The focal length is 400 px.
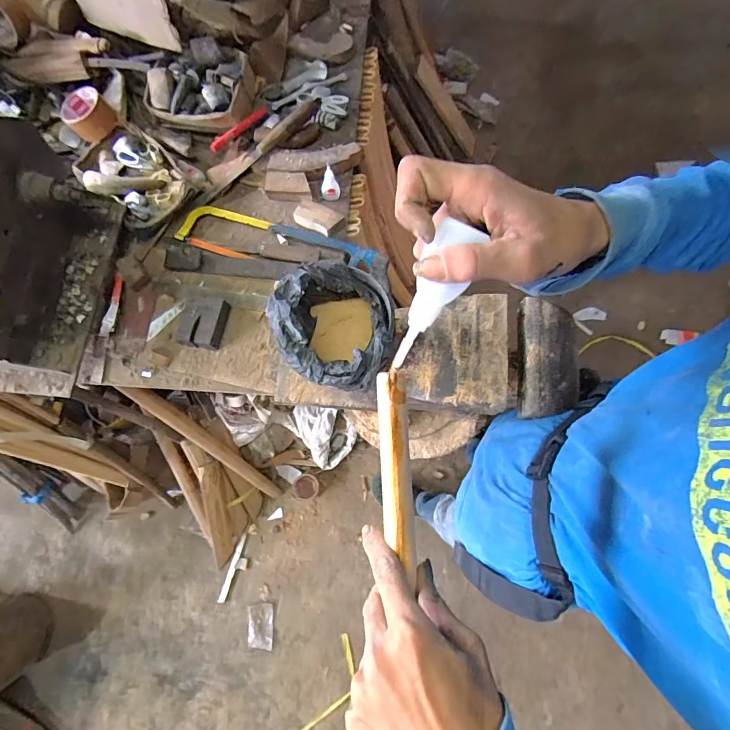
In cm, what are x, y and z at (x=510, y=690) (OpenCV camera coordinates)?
(44.9, 100.6, 124.3)

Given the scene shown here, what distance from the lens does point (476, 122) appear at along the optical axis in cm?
184.8

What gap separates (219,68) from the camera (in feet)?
2.712

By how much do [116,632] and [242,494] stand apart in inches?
24.14

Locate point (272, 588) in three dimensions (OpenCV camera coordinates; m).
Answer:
(-0.296, 0.712, 1.282)

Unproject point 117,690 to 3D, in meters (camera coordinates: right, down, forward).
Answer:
(-0.770, 1.013, 1.252)

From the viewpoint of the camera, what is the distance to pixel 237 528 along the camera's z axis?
51.34 inches

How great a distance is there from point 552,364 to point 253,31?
922 millimetres

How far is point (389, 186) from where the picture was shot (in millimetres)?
1139

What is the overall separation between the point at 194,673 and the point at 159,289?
119.5 cm

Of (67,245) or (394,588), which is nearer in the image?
(394,588)

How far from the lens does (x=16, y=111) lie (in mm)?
797

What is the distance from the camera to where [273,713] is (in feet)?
3.952

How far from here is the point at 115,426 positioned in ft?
4.088

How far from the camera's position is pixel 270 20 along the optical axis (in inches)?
34.12

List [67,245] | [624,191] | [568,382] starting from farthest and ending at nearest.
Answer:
1. [67,245]
2. [568,382]
3. [624,191]

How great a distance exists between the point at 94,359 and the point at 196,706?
1.147 m

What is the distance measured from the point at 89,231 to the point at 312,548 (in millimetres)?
1084

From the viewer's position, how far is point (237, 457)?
1170mm

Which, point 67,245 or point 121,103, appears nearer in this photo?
point 67,245

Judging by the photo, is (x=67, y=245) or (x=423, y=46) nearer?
(x=67, y=245)

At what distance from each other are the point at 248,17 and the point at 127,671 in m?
1.813

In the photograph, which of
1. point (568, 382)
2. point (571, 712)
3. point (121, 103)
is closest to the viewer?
point (568, 382)
